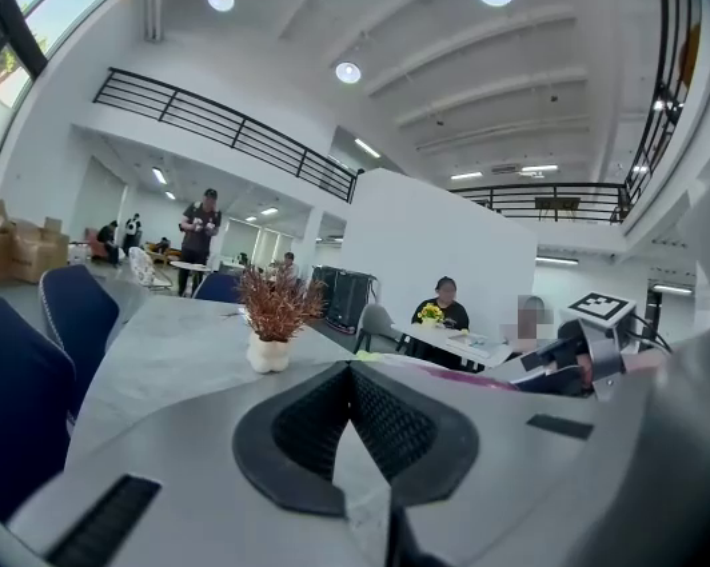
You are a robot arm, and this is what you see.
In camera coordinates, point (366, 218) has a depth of 4.34 meters.
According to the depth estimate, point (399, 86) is 4.07 meters from the camera.
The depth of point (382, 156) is 5.60 meters.
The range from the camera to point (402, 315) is 3.39 meters.
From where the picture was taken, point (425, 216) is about 3.29 meters away.
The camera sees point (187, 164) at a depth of 2.97 meters.
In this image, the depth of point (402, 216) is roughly 3.64 meters.
